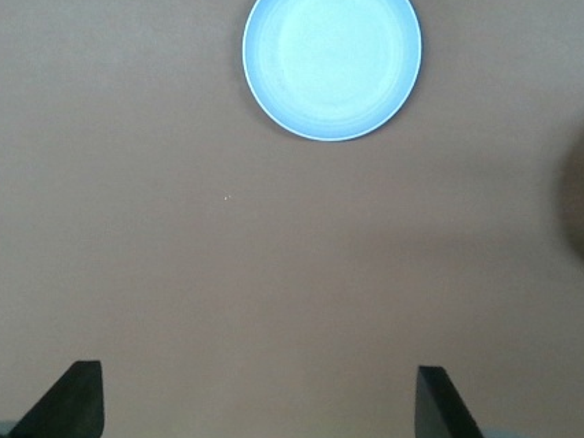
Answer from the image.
### From the camera, how far is the surface at column 4, row 236?
A. 67.9 centimeters
B. 98.9 centimeters
C. 46.6 centimeters
A

### how far is it the surface at column 569, row 43 to the surface at column 379, row 241
A. 20.6 centimeters
B. 48.4 centimeters
C. 31.6 centimeters
D. 74.1 centimeters
C

### The surface at column 4, row 236 and the surface at column 425, row 114: distance?
A. 18.6 centimeters
B. 93.8 centimeters
C. 31.9 centimeters
D. 54.7 centimeters
D

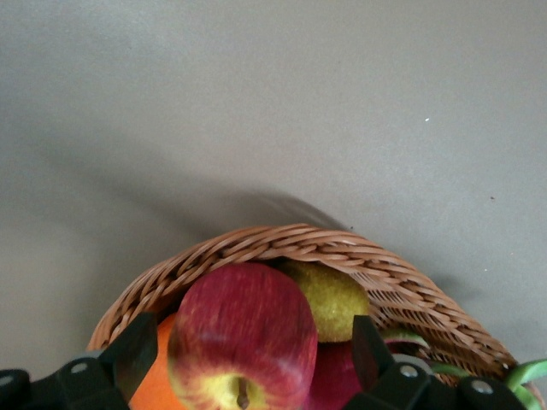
### From the camera, how far is the surface at column 49, row 203?
A. 22.4 centimeters
B. 8.7 centimeters
C. 35.9 centimeters
D. 14.0 centimeters
A

### how far is it the surface at column 49, row 203 to the surface at column 272, row 95
A. 86.4 centimeters
B. 16.8 centimeters
C. 29.0 centimeters
D. 50.0 centimeters
B

### The surface at column 288, row 58 and the surface at column 142, row 231: distance?
A. 7.7 centimeters
B. 15.5 centimeters
B

